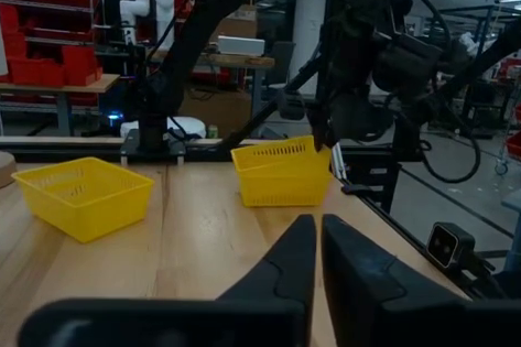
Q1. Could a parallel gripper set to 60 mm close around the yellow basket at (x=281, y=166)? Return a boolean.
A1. False

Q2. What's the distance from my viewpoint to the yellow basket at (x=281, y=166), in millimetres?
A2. It's roughly 569 mm from the lens.

